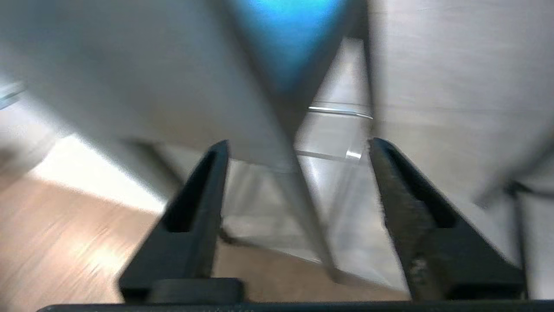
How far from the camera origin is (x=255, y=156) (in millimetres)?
313

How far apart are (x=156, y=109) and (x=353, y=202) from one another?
660 mm

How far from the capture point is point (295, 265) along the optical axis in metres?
0.77

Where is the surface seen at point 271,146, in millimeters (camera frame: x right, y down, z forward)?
(-7, -11, 296)

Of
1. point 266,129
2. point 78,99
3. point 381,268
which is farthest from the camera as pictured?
point 381,268

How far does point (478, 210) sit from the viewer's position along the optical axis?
2.365 feet

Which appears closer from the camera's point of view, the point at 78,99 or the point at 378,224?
the point at 78,99

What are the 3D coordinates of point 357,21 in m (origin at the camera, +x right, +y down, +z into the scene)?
(0.131, -0.224, 0.457)

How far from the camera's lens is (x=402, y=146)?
894 millimetres

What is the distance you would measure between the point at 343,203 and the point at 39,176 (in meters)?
1.46

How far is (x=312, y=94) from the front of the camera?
364mm

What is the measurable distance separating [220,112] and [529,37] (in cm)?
126.4

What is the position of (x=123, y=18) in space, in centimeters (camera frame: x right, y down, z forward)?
(-11.6, -10.3, 20.7)

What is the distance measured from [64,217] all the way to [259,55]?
1287 millimetres

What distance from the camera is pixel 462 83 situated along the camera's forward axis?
96.0cm

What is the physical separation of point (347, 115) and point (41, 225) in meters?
1.32

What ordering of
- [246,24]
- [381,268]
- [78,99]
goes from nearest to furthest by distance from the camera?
[246,24], [78,99], [381,268]

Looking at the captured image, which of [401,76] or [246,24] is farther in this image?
[401,76]

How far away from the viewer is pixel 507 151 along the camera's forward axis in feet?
2.58

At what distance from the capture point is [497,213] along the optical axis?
70.4 cm

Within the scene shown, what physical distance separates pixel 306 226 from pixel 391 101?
2.415ft

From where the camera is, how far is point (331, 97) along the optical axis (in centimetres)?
109.9

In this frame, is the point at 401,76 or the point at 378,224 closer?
the point at 378,224
